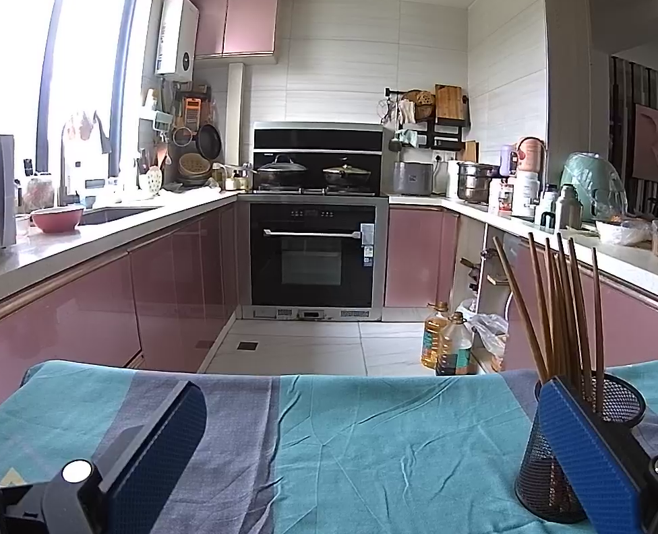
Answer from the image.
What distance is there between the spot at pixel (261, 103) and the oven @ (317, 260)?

4.2 ft

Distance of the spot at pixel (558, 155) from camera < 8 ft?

Yes

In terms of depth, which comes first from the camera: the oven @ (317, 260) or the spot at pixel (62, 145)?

The spot at pixel (62, 145)

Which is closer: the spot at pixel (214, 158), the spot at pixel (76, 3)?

The spot at pixel (76, 3)

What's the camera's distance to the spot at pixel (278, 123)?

9.1 ft

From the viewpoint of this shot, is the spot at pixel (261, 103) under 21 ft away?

Yes

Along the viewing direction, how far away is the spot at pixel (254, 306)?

8.5 ft

